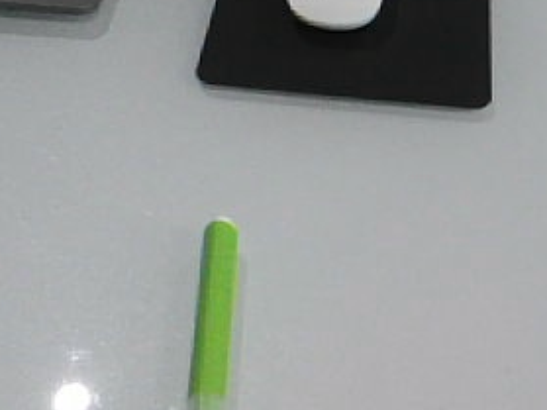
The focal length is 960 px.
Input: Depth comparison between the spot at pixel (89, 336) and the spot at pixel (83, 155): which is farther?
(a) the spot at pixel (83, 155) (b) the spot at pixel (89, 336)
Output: (a) the spot at pixel (83, 155)
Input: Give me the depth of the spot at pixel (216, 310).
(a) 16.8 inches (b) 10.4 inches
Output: (a) 16.8 inches
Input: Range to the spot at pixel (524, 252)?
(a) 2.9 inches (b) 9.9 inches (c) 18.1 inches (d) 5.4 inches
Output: (c) 18.1 inches
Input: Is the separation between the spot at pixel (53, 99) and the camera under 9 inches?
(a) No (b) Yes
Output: (a) No
